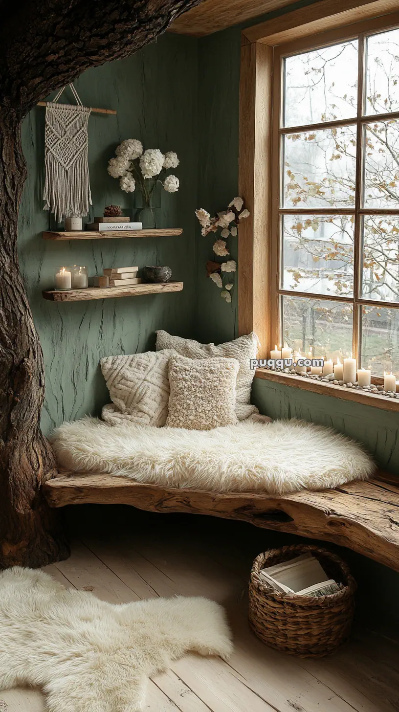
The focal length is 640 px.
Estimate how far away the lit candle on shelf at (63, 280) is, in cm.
301.8
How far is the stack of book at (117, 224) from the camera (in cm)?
310.9
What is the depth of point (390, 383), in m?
2.762
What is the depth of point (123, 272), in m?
3.215
